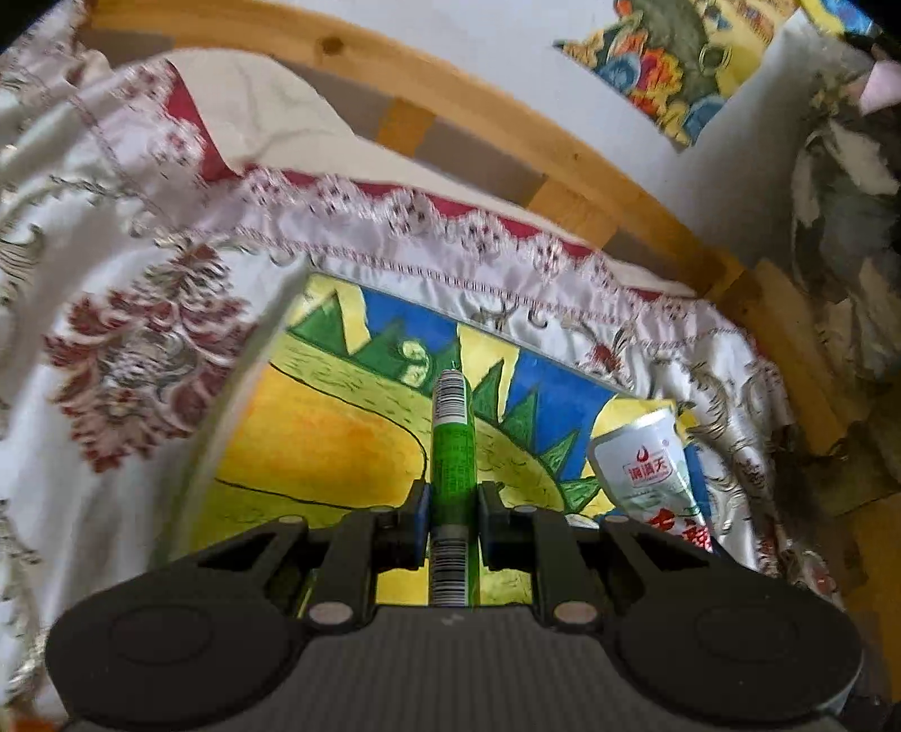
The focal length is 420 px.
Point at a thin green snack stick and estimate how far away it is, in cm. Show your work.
Position in the image: (454, 434)
Edges: (431, 486), (477, 486)
Size in the image = 477 − 431 = 46 px
True size ≈ 1.6 cm
Depth = focal length × true size ÷ size in the image = 420 × 1.6 ÷ 46 = 14.6 cm
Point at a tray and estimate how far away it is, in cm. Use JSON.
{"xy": [327, 445], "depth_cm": 23.6}
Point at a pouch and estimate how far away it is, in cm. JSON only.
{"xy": [648, 468], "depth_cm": 17.0}
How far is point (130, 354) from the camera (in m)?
0.197
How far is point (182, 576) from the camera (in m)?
0.060
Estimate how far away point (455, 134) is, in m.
0.381
